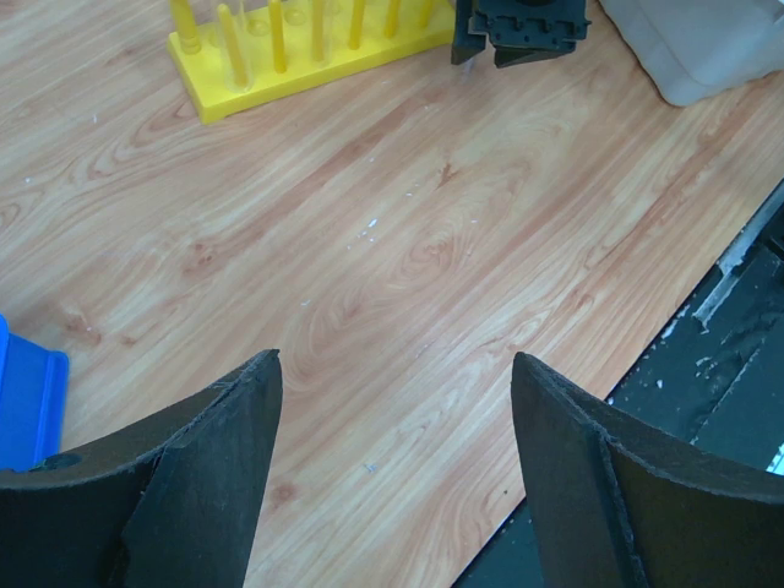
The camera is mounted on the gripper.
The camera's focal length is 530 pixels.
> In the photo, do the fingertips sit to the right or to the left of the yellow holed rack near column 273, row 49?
right
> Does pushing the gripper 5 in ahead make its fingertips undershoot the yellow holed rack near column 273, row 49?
yes
